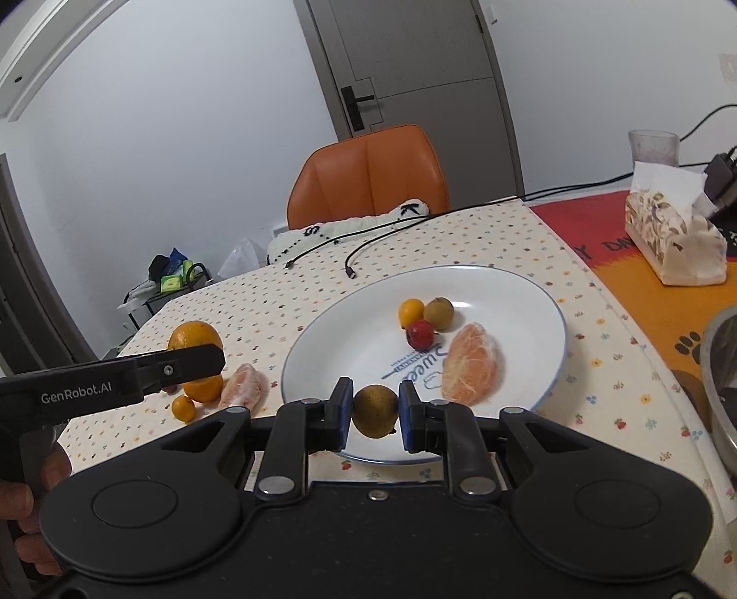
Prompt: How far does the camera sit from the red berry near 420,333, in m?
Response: roughly 0.270 m

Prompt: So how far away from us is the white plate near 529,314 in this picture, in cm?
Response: roughly 24.2 cm

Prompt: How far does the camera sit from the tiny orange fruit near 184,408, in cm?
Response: roughly 27.7 cm

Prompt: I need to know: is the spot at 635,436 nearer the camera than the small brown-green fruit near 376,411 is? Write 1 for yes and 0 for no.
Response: 0

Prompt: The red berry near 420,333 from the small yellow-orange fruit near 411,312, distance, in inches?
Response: roughly 1.3 in

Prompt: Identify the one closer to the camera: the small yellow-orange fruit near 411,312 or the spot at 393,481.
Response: the spot at 393,481

